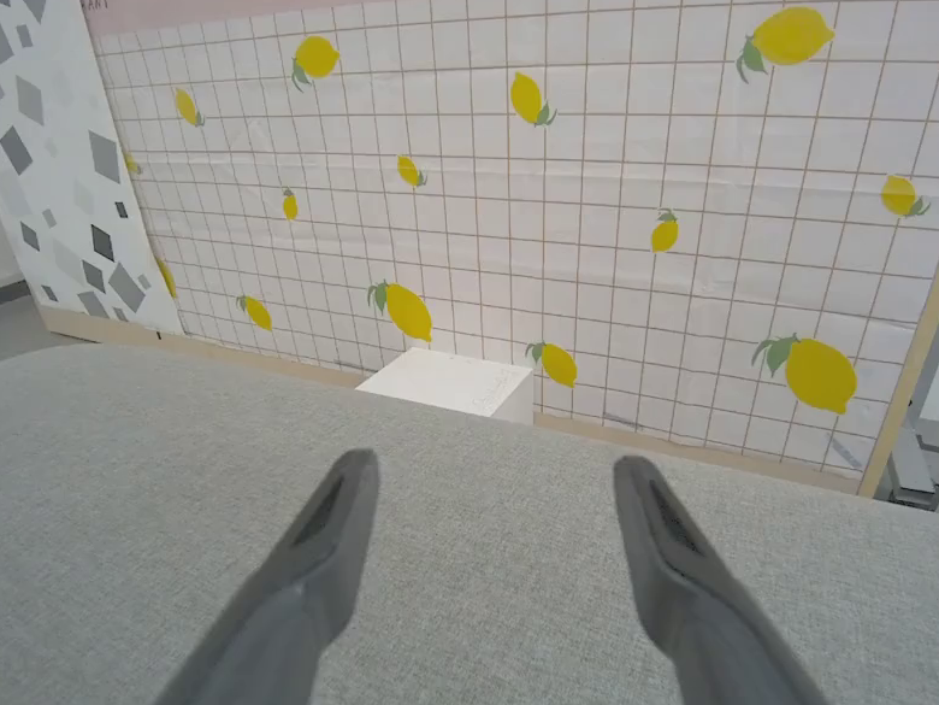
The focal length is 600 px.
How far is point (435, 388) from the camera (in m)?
0.852
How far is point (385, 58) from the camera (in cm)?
76.4
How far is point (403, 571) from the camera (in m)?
0.239
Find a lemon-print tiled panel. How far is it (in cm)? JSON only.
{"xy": [547, 164], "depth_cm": 74.0}
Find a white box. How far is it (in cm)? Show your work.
Position in the image: (450, 387)
Edge pixels: (382, 368), (532, 397)
Apparent size = √((532 − 382)² + (397 − 368)²) = 153 px
Actual size ≈ 23.5 cm
Distance from the camera = focal length × actual size ÷ apparent size = 600 × 23.5 ÷ 153 = 92.2 cm
